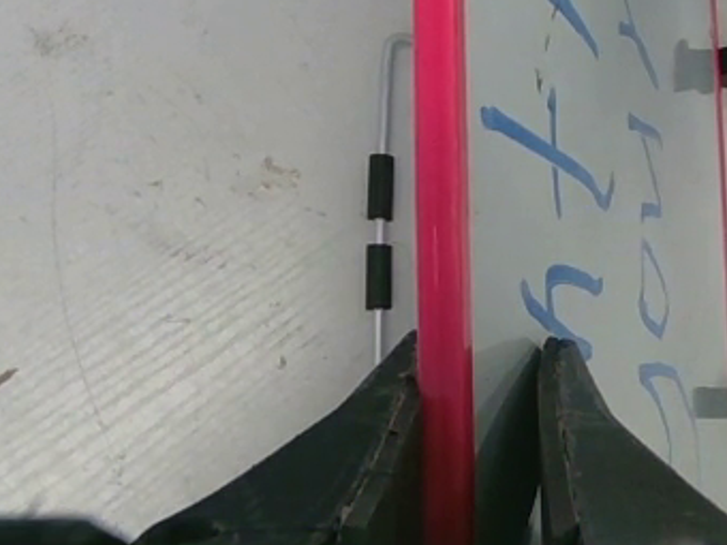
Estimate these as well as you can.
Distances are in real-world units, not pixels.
Determine the distance from the spot at pixel <674, 325> to the spot at pixel <221, 289>. Tell me briefly.
Best guess: 18.4 centimetres.
Check which of the spot at pixel <221, 289> and the spot at pixel <296, 505> is farther from the camera. Answer in a sentence.
The more distant is the spot at pixel <221, 289>.
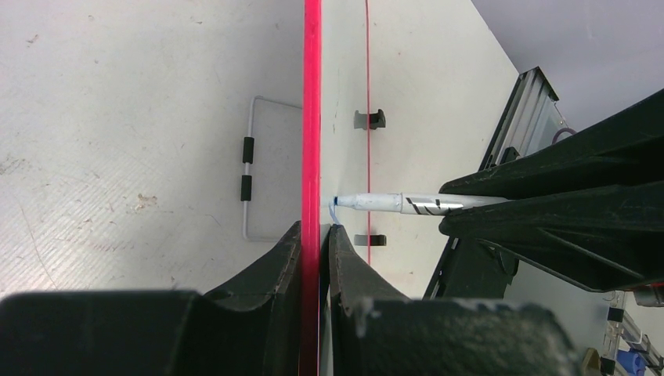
Determine the distance from the spot at pixel <311, 292> to the spot at pixel <142, 205>. Tell me briefly.
Best guess: 24.8 centimetres.
Check which of the spot at pixel <548, 198> and the spot at pixel <311, 292> is farther from the camera. Answer in a sentence.
The more distant is the spot at pixel <548, 198>.
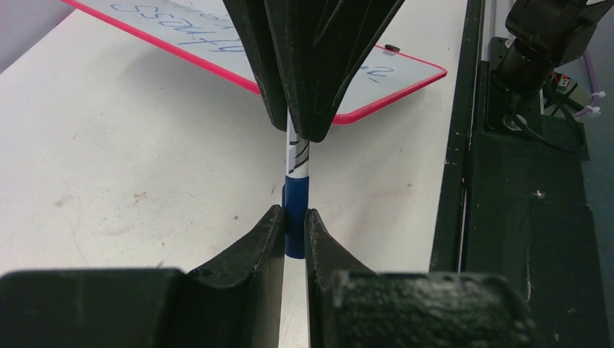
Determine the distance from the spot at pixel <455, 47> to the spot at pixel <134, 133>. Tell me briefly.
Best guess: 51.1 centimetres.
Check which of the spot at pixel <163, 58> and the spot at pixel <93, 126> is farther from the camera. Answer in a sentence.
The more distant is the spot at pixel <163, 58>.
